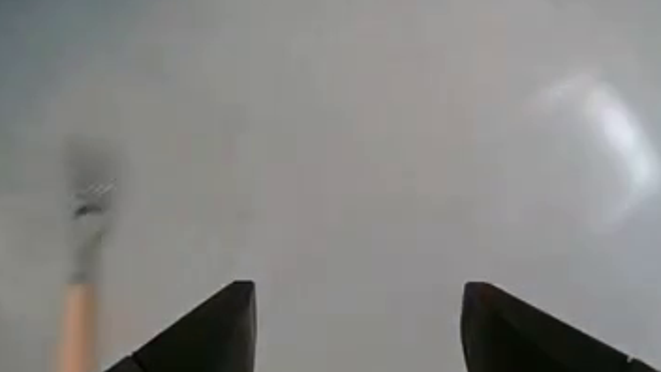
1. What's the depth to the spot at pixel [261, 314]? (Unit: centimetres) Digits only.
32.0
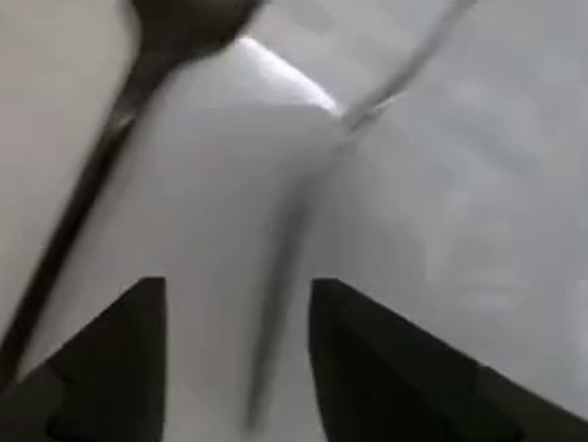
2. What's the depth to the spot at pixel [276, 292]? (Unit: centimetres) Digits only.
12.4
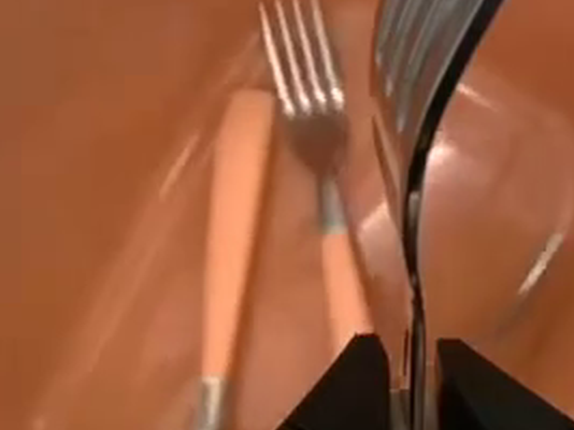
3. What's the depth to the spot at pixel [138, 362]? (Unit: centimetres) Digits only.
29.5
